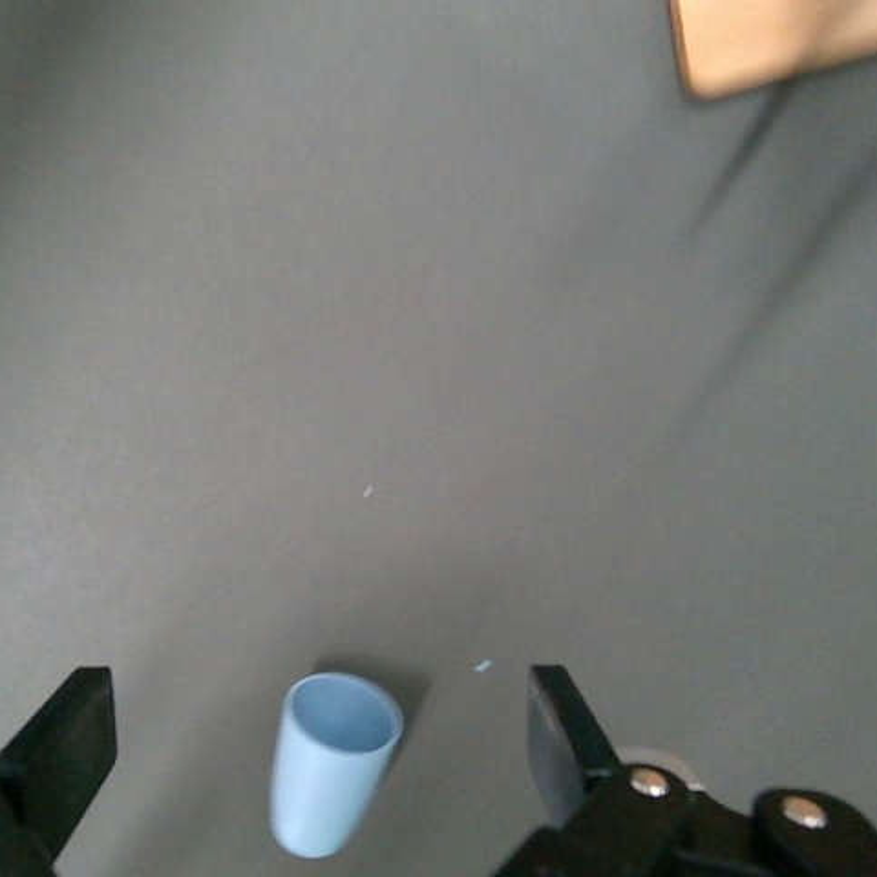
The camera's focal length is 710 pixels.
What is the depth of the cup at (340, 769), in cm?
46.5
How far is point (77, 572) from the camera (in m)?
0.491
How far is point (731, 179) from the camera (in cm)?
43.6
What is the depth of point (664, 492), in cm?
47.9
